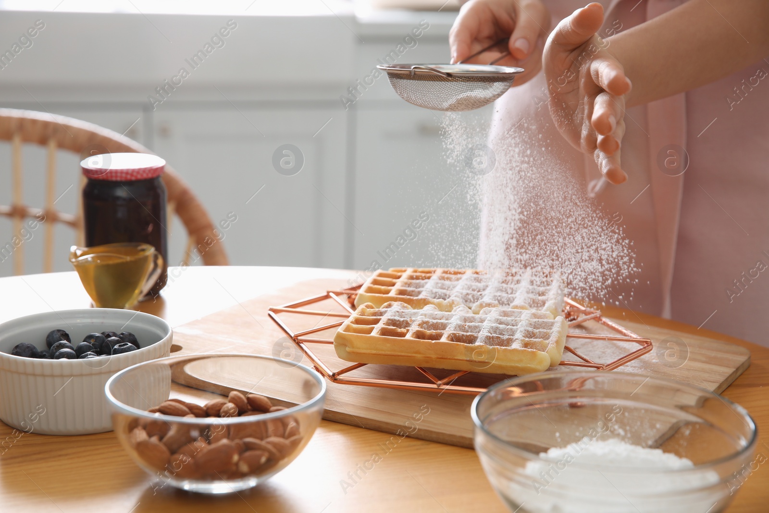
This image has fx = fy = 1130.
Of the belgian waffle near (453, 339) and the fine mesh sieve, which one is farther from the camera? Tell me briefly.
It would be the fine mesh sieve.

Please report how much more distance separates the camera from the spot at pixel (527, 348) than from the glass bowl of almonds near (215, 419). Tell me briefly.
Close to 12.3 centimetres.

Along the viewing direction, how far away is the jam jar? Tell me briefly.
98.8 centimetres or so.

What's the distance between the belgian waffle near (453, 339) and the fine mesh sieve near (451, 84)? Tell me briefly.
My estimate is 25.3 centimetres.

